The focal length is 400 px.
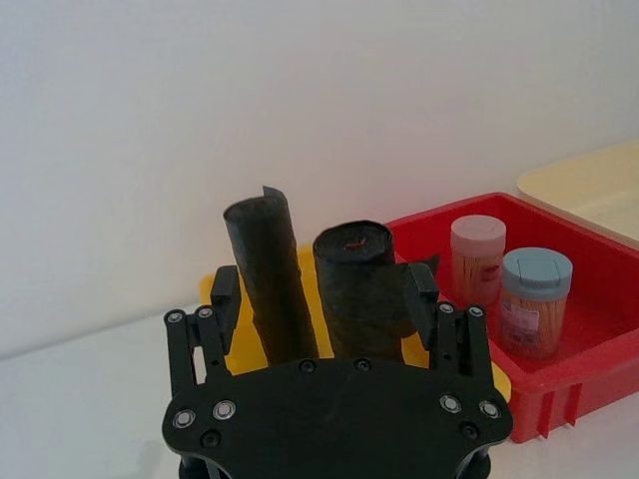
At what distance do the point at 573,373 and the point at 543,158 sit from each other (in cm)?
42.2

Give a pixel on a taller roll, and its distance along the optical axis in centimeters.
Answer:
(268, 274), 29.4 centimeters

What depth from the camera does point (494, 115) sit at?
510 mm

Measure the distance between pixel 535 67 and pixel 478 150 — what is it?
0.401 feet

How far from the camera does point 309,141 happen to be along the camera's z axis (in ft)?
1.48

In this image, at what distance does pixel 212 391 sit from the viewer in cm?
10.6

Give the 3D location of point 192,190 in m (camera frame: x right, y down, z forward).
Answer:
(-0.142, -0.060, 0.437)

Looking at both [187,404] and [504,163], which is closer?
[187,404]

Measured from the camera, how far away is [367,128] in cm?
46.5

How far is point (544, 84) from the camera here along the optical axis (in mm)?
513

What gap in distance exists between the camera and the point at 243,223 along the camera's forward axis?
0.27m

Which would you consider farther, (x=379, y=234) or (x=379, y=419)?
(x=379, y=234)

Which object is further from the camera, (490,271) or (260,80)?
(260,80)

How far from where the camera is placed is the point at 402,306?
0.720 feet

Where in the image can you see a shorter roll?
[358,289]

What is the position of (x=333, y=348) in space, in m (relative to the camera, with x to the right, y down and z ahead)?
(0.009, 0.066, 0.249)

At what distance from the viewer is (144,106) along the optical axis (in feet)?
1.28

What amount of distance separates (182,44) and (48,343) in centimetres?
37.7

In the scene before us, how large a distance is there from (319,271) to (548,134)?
486 mm
